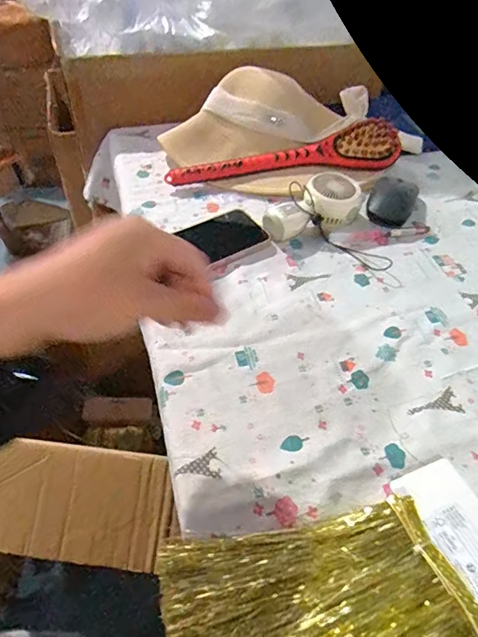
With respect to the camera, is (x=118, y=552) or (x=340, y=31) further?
(x=340, y=31)

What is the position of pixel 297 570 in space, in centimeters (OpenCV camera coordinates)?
(3.9, 17.0, 30.4)

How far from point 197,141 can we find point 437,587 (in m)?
0.595

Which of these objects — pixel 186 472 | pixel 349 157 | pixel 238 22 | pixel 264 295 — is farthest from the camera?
pixel 238 22

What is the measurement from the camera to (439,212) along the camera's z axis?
2.049 feet

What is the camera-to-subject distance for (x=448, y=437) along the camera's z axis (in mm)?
393

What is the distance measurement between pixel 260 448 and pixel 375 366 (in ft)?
0.475

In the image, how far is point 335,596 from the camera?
0.957 ft

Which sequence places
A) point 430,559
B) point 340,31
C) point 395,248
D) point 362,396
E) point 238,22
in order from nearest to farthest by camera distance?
point 430,559 < point 362,396 < point 395,248 < point 238,22 < point 340,31

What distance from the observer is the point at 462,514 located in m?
0.334

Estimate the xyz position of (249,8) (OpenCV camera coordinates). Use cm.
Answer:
(1.7, -49.7, 72.4)

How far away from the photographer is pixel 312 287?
51.0cm

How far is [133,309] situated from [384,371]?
0.268 meters

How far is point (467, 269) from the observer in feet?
1.797

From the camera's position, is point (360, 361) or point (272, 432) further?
point (360, 361)

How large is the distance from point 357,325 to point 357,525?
21.0cm

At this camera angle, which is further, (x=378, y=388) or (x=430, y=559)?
(x=378, y=388)

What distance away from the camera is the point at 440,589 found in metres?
0.292

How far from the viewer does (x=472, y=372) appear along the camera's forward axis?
17.41 inches

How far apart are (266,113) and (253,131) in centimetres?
3.2

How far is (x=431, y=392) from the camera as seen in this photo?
423 millimetres

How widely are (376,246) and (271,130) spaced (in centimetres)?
24.1

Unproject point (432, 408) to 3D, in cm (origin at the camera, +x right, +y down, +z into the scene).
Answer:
(17.6, 8.2, 41.2)
